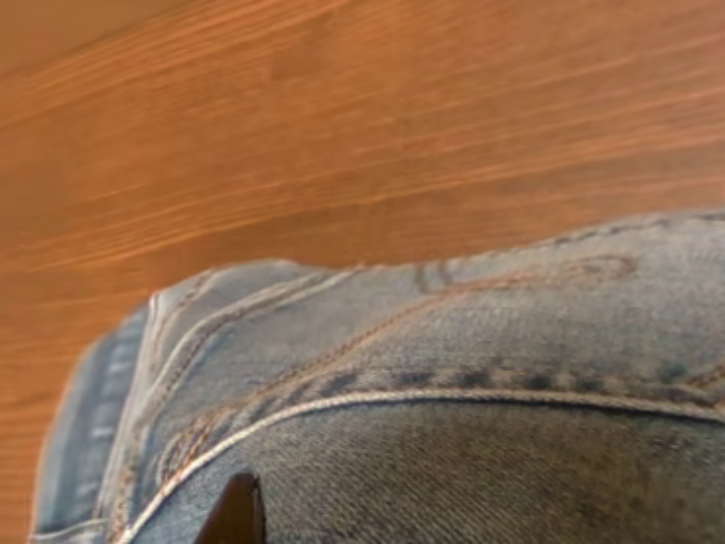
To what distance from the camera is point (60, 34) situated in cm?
43.6

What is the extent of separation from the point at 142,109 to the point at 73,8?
9.1 cm

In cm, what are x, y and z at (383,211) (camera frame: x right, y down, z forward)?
(0.9, -2.8, 30.9)

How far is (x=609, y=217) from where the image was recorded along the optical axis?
26.9 cm

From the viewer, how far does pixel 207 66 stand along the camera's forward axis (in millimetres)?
388

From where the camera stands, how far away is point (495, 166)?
294 millimetres

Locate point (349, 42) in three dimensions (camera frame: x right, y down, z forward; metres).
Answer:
(-0.008, -0.123, 0.348)

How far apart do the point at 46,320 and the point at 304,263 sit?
184mm

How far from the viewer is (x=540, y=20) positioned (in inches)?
12.07

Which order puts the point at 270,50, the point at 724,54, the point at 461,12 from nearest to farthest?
the point at 724,54, the point at 461,12, the point at 270,50

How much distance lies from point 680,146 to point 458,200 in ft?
0.287

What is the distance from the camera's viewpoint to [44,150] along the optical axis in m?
0.432

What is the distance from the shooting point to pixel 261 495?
86 millimetres

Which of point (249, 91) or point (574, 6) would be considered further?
point (249, 91)

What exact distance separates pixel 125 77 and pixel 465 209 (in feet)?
0.857

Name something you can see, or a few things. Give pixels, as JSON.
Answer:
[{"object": "denim", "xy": [536, 444]}]

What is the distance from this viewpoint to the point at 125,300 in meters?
0.359

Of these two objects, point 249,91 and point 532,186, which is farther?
point 249,91
